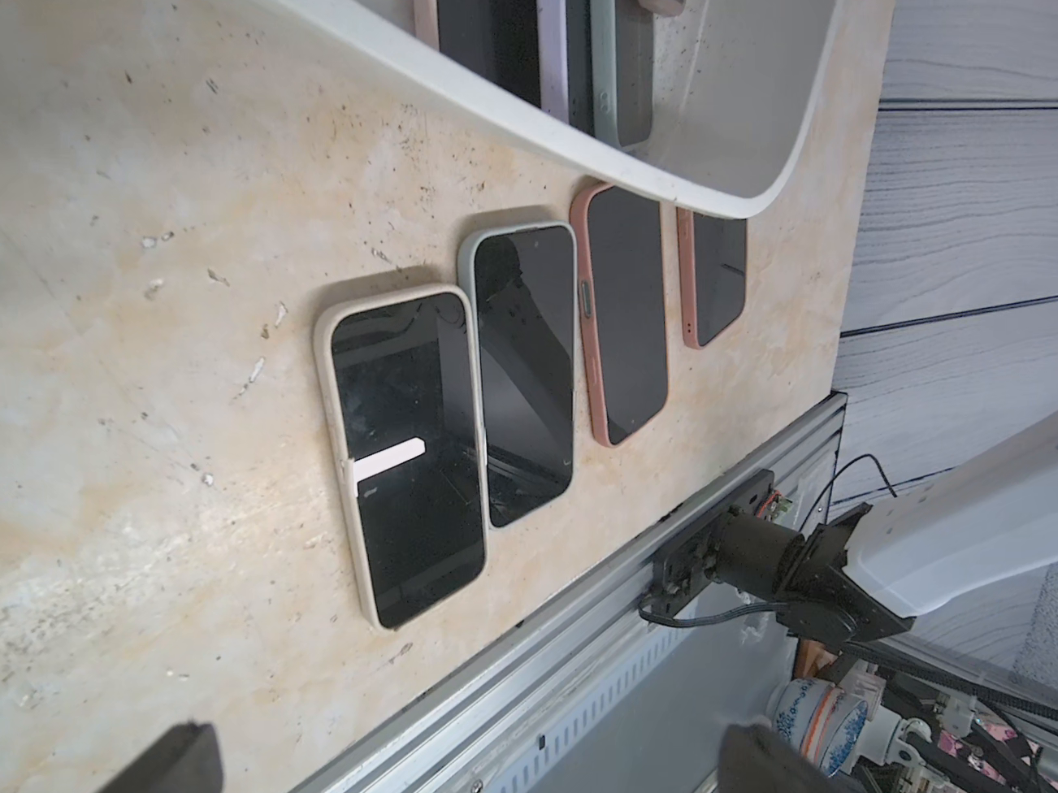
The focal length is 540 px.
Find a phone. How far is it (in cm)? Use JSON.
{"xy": [393, 346], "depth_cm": 22.9}
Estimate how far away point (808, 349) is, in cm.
55.3
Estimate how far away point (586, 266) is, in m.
0.302
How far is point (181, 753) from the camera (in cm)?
8.4
